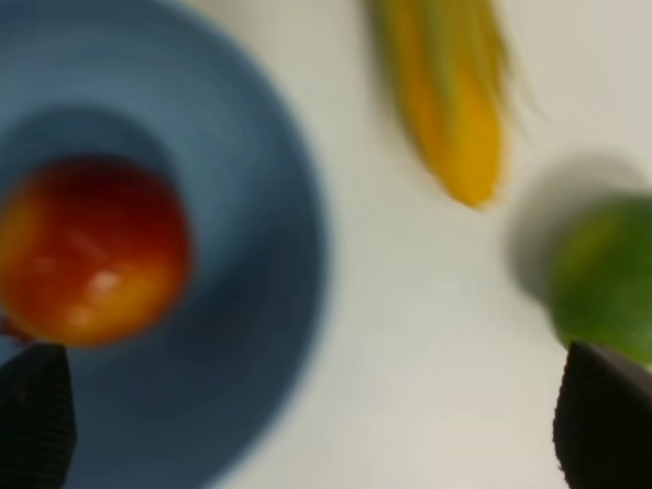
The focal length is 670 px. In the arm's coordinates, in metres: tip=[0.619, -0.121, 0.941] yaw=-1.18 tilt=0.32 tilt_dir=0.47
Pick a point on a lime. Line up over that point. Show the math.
Lime: at (612, 280)
Going straight down, the gripper lands at: (306, 284)
Offset right in the picture ≈ 0.125 m
Offset up in the picture ≈ -0.003 m
Picture right, in the arm's axes = (cos(yaw), sin(yaw)) = (cos(-1.18), sin(-1.18)) = (0.381, -0.925)
Picture up, in the arm's axes = (-sin(yaw), cos(yaw)) = (0.925, 0.381)
Move = offset right × picture right + offset up × picture up = 0.125 × (0.381, -0.925) + (-0.003) × (0.925, 0.381) = (0.045, -0.117) m
Goal = tip + move = (0.619, -0.121) + (0.045, -0.117) = (0.664, -0.238) m
Length of the move = √(0.045² + (-0.117)²) = 0.125 m
Lined up before the move (within 0.02 m)? 0.125 ≥ 0.02, so no
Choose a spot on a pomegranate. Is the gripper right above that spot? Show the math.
Pomegranate: at (86, 249)
Going straight down, the gripper lands at: (306, 284)
Offset right in the picture ≈ -0.078 m
Offset up in the picture ≈ 0.012 m
Picture right, in the arm's axes = (cos(yaw), sin(yaw)) = (cos(-1.18), sin(-1.18)) = (0.381, -0.925)
Picture up, in the arm's axes = (-sin(yaw), cos(yaw)) = (0.925, 0.381)
Move = offset right × picture right + offset up × picture up = -0.078 × (0.381, -0.925) + 0.012 × (0.925, 0.381) = (-0.019, 0.077) m
Goal = tip + move = (0.619, -0.121) + (-0.019, 0.077) = (0.600, -0.044) m
Length of the move = √((-0.019)² + 0.077²) = 0.079 m
Lined up (within 0.02 m)? 0.079 ≥ 0.02, so no
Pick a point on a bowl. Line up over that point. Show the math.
Bowl: at (279, 181)
Going straight down, the gripper lands at: (306, 284)
Offset right in the picture ≈ -0.011 m
Offset up in the picture ≈ 0.036 m
Picture right, in the arm's axes = (cos(yaw), sin(yaw)) = (cos(-1.18), sin(-1.18)) = (0.381, -0.925)
Picture up, in the arm's axes = (-sin(yaw), cos(yaw)) = (0.925, 0.381)
Move = offset right × picture right + offset up × picture up = -0.011 × (0.381, -0.925) + 0.036 × (0.925, 0.381) = (0.029, 0.024) m
Goal = tip + move = (0.619, -0.121) + (0.029, 0.024) = (0.648, -0.097) m
Length of the move = √(0.029² + 0.024²) = 0.038 m
Lined up before the move (within 0.02 m)? 0.038 ≥ 0.02, so no
